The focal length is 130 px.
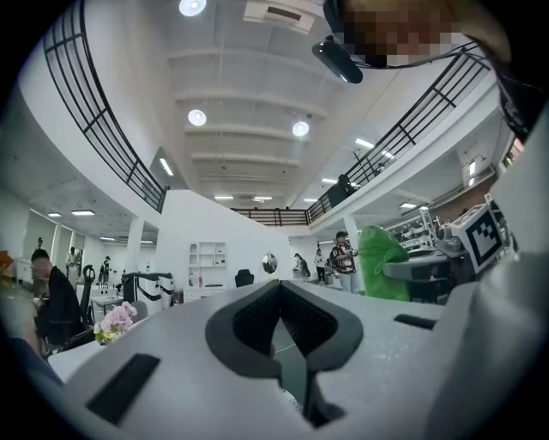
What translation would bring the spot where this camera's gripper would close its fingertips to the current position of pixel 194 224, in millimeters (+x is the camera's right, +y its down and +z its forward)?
(-2254, 116, 3104)

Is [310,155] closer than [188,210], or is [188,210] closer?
[188,210]

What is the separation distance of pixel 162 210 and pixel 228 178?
13.431ft

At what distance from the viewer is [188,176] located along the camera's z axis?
4.86 meters

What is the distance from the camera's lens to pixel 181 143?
383.5 centimetres

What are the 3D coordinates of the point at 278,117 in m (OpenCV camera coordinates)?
(0.090, -3.763, 4.084)

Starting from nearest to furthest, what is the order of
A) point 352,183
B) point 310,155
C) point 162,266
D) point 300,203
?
point 162,266
point 352,183
point 310,155
point 300,203

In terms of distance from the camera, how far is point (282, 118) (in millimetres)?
4126

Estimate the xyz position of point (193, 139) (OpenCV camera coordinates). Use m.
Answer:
(-3.349, -3.210, 4.249)

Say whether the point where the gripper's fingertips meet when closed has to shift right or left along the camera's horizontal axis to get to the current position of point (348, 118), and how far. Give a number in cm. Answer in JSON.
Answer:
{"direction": "right", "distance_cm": 241.9}

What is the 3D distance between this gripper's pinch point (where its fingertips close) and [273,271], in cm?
358.5

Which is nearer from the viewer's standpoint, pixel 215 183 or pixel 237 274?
pixel 237 274

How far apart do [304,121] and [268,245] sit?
15.769ft

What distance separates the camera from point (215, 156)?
202.52 inches

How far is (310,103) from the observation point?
140.55 inches

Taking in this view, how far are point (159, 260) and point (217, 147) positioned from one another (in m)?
4.77

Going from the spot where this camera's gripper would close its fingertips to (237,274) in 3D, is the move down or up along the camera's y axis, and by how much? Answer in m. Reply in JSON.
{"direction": "down", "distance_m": 1.385}

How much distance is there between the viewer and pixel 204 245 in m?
3.03

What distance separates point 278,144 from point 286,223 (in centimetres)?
351.9

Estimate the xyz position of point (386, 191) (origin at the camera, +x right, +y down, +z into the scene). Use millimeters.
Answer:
(2689, -667, 2550)

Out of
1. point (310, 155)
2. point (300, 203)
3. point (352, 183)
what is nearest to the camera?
point (352, 183)

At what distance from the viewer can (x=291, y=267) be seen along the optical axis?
3592mm

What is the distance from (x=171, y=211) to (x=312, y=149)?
5.87 meters

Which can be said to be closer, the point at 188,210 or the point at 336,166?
the point at 188,210

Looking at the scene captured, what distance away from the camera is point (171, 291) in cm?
224.8

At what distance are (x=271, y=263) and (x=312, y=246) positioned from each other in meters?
4.05

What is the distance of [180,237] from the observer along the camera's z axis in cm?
296.5
